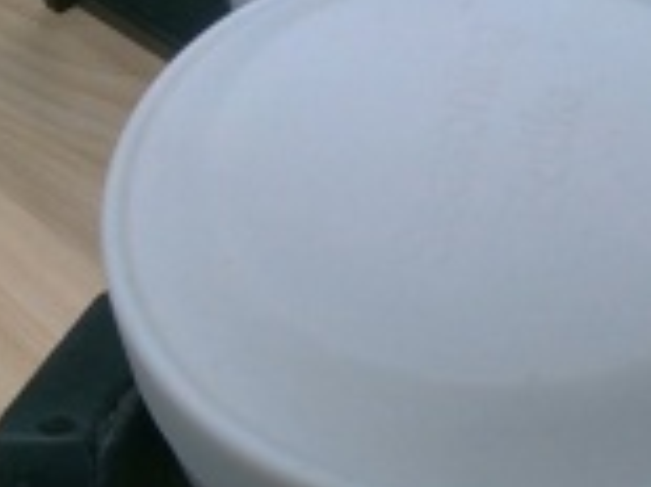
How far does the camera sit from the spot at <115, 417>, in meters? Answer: Maybe 0.073 m.
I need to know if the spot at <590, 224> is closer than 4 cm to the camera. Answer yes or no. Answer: No.
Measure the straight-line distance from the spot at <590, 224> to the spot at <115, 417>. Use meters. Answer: Approximately 0.040 m.
